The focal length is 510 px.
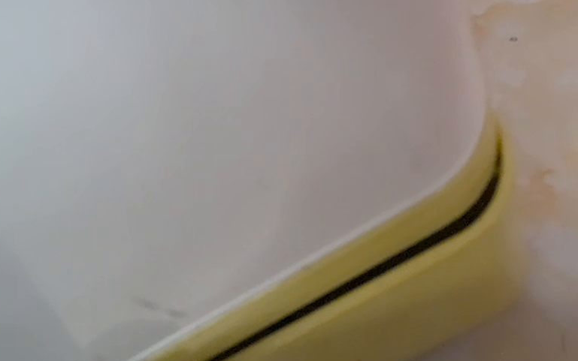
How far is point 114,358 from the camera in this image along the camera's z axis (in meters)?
0.071

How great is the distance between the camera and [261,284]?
68mm

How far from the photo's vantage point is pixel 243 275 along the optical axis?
6.5 centimetres

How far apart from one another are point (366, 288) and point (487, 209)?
2.2 centimetres

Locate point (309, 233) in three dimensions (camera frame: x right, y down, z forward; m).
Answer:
(0.003, 0.006, 0.063)

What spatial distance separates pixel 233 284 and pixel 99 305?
0.051 feet

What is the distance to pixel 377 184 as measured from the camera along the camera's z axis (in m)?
0.060

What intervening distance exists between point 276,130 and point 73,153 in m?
0.017

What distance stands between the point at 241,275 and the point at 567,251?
98 mm

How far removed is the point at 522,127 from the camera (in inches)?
5.55

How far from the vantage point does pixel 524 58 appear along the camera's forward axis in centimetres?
14.8

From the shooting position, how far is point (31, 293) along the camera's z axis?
0.179 ft

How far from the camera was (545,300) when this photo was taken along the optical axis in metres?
0.122

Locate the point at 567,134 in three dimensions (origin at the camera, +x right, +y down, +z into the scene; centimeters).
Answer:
(7.8, -1.2, 13.4)

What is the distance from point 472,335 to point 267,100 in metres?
0.105

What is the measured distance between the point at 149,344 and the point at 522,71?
5.06 inches

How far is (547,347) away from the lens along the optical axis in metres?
0.117

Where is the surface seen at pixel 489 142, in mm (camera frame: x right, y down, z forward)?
(29, -5, 70)

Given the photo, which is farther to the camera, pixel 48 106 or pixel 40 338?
pixel 40 338
